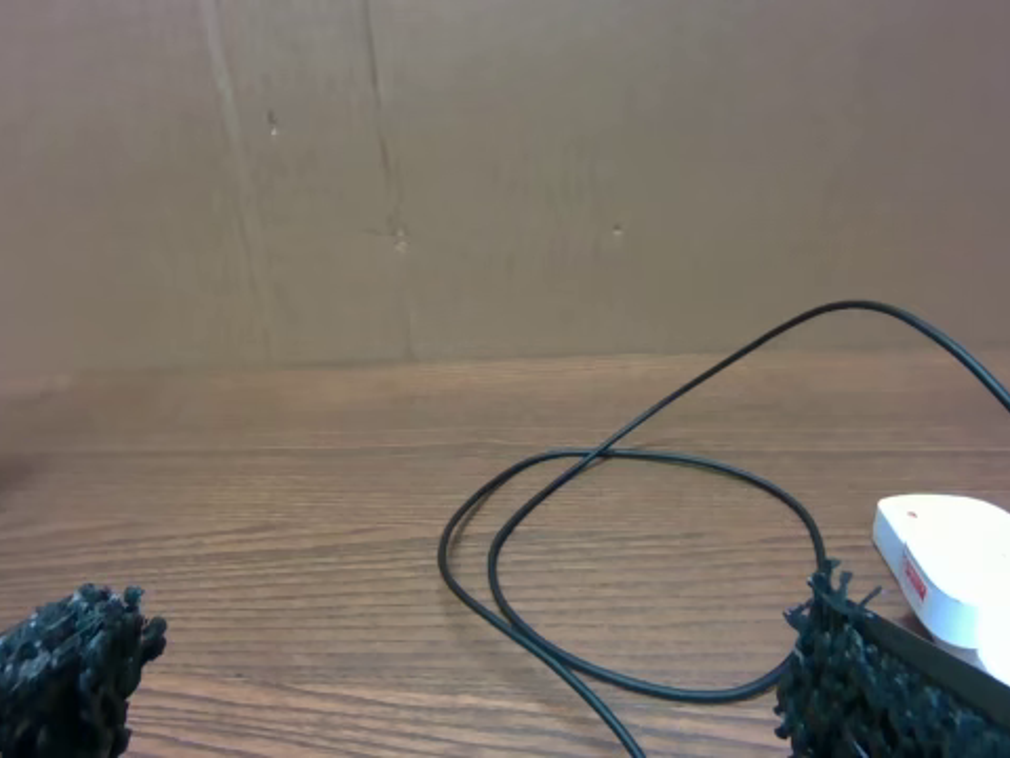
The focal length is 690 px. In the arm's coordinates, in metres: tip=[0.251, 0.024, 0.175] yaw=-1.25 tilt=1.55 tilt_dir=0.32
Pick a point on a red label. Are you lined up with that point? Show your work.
Red label: at (910, 569)
Spot straight below the gripper: below the picture
Error right in the picture ≈ 0.178 m
Error up in the picture ≈ 0.161 m
Picture right, in the arm's axes = (cos(yaw), sin(yaw)) = (cos(-1.25), sin(-1.25)) = (0.315, -0.949)
Picture up, in the arm's axes = (-sin(yaw), cos(yaw)) = (0.949, 0.315)
Move = error right × picture right + error up × picture up = 0.178 × (0.315, -0.949) + 0.161 × (0.949, 0.315) = (0.209, -0.118) m
New position = tip + move = (0.251, 0.024) + (0.209, -0.118) = (0.460, -0.094) m
Length of the move = √(0.209² + (-0.118)²) = 0.240 m
Lined up (within 0.02 m)? 0.240 ≥ 0.02, so no
